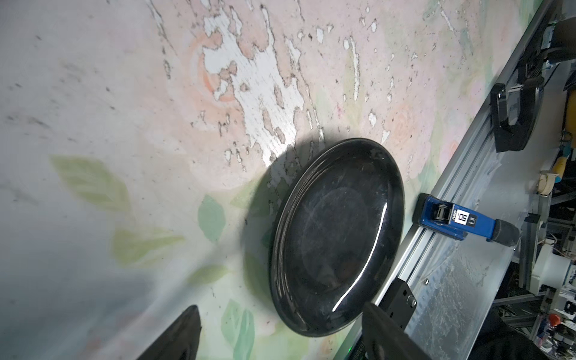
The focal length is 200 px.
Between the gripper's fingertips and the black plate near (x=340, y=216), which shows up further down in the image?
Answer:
The gripper's fingertips.
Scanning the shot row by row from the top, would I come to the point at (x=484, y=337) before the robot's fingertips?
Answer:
No.
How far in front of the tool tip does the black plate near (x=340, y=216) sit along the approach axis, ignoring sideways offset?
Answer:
0.079 meters.
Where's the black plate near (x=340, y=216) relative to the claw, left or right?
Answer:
Right.
